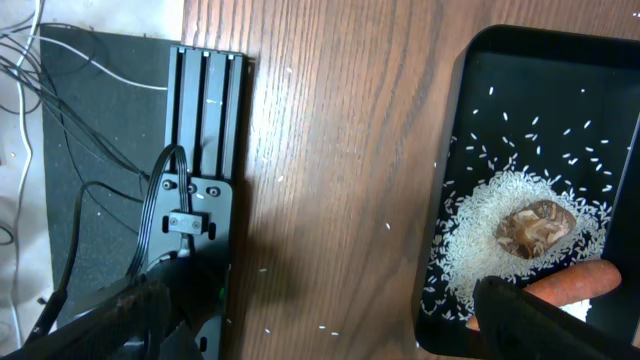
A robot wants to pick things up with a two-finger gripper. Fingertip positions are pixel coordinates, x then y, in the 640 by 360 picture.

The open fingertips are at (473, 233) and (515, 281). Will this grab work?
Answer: No

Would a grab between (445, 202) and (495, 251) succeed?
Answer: No

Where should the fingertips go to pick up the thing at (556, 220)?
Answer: [[505, 193], [550, 256]]

